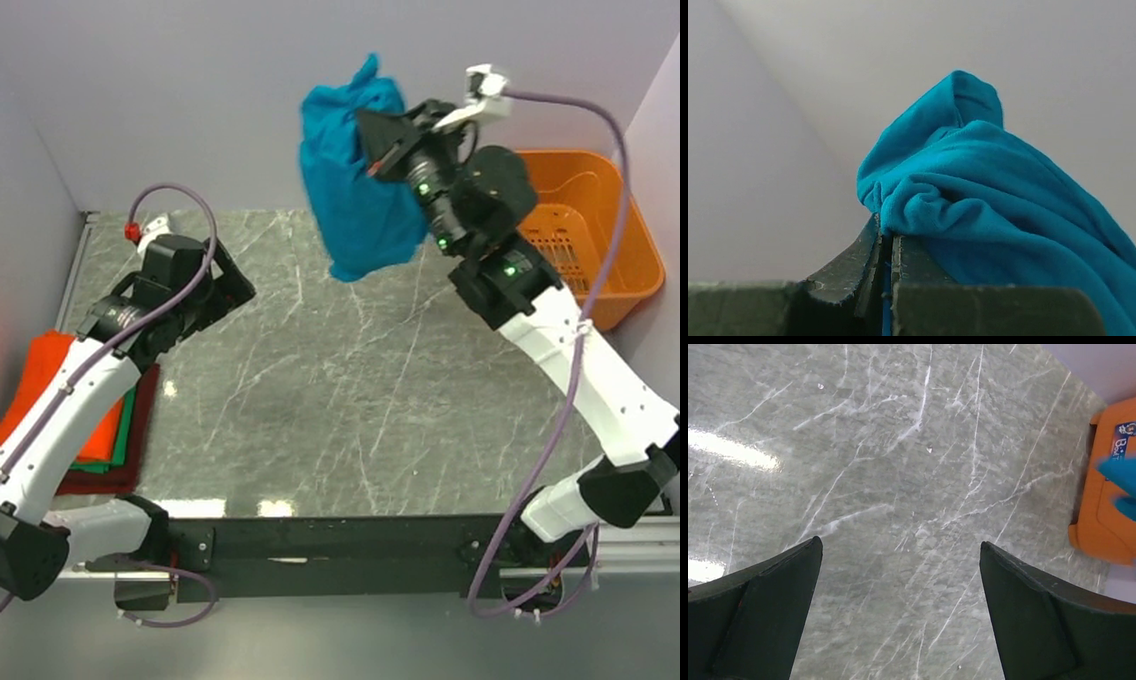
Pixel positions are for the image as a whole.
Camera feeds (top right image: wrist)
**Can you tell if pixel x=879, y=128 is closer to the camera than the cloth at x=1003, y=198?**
no

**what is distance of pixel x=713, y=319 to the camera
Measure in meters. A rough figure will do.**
Looks like 0.03m.

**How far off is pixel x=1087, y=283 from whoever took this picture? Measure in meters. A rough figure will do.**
It's 0.12m away.

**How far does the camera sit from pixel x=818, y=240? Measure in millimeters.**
Looks like 825mm.

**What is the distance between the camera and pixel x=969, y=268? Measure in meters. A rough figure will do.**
It's roughly 0.12m from the lens.

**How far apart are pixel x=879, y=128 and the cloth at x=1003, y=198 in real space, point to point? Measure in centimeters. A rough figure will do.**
Roughly 61cm.

